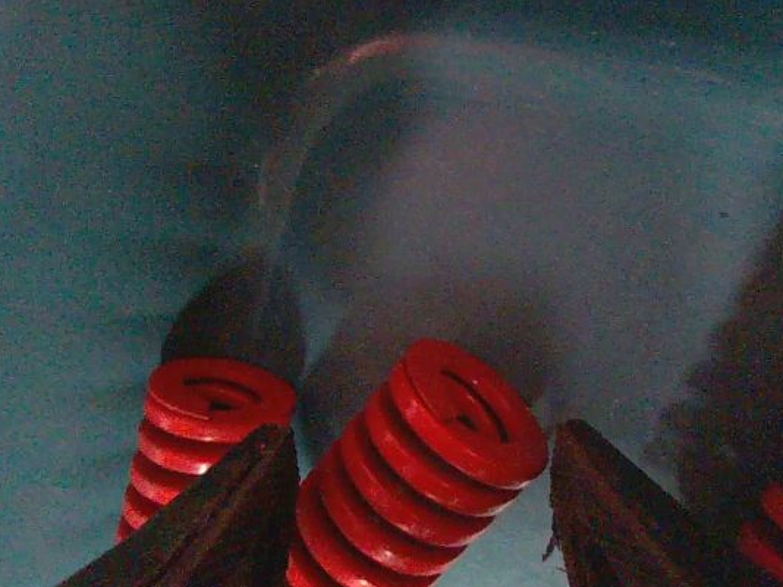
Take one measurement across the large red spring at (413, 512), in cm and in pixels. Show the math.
True size ≈ 2.7 cm
Edges: (339, 440), (458, 556)
Size in pixels = sqrt((458 - 339)^2 + (556 - 440)^2) = 166 px
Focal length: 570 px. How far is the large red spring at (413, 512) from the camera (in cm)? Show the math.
Distance from the camera = focal length * true size / size in pixels = 570 * 2.7 / 166 = 9.3 cm
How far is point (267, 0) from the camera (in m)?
0.095
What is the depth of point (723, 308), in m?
0.093
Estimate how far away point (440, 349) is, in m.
0.103
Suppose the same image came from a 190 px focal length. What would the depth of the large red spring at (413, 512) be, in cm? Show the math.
Distance from the camera = focal length * true size / size in pixels = 190 * 2.7 / 166 = 3.1 cm
